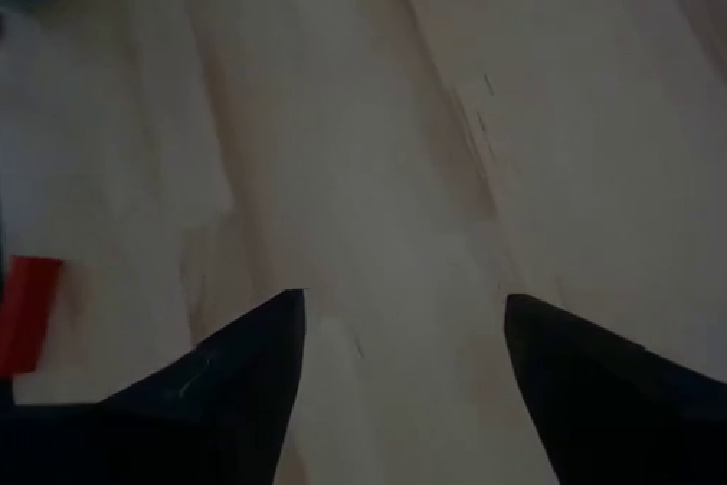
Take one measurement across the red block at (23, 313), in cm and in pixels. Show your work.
Actual span ≈ 7.5 cm
Edge pixels: (8, 376), (37, 258)
Apparent span = √((37 − 8)² + (376 − 258)²) = 122 px
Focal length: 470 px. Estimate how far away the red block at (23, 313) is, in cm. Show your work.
Distance = focal length × actual span ÷ apparent span = 470 × 7.5 ÷ 122 = 28.9 cm
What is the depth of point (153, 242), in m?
0.293
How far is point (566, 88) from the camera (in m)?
0.224
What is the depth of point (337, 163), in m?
0.259
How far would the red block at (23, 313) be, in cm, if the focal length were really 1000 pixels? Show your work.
Distance = focal length × actual span ÷ apparent span = 1000 × 7.5 ÷ 122 = 61.5 cm
